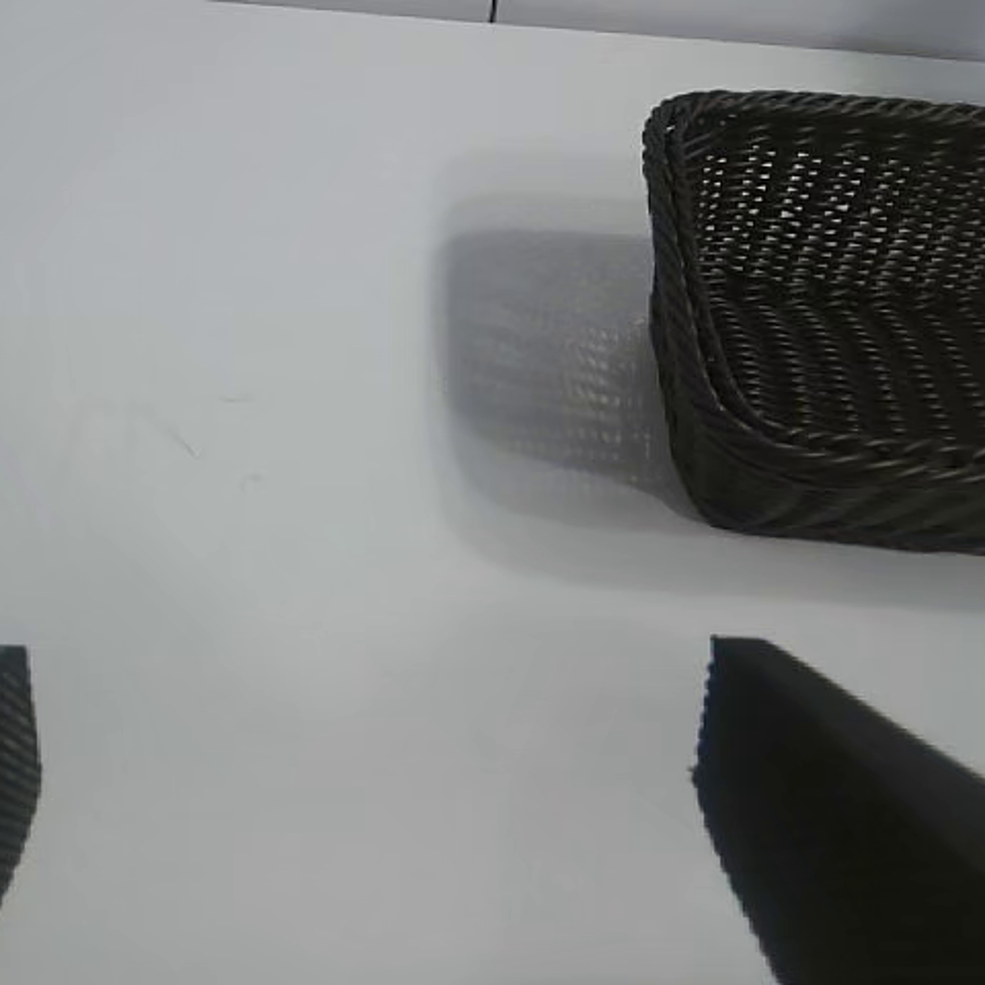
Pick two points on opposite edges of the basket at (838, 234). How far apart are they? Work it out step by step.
Actual size ≈ 19.0 cm
Edges: (833, 95), (833, 538)
Size in pixels = 538 - 95 = 443 px
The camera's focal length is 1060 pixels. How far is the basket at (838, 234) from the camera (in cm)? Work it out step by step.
Depth = focal length × actual size / size in pixels = 1060 × 19.0 / 443 = 45.5 cm
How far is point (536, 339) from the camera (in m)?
0.50
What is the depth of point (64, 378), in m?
0.46
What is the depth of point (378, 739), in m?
0.37
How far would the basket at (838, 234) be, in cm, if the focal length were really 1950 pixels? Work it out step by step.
Depth = focal length × actual size / size in pixels = 1950 × 19.0 / 443 = 83.6 cm
